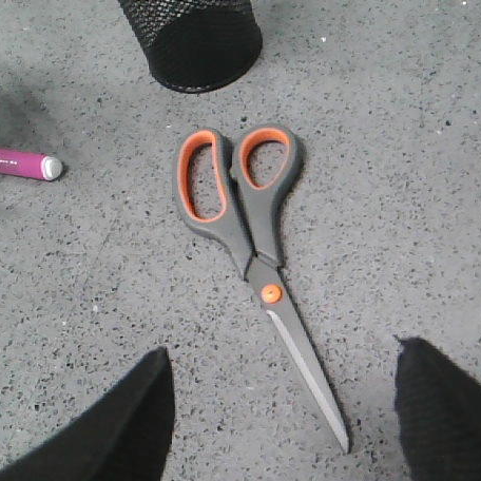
Q: I need to point straight at the magenta pen @ <36, 166>. How much left/right, how much up/down, in cm? No need to be exact. Just the number. Count right and up as positive.
A: -15, 0
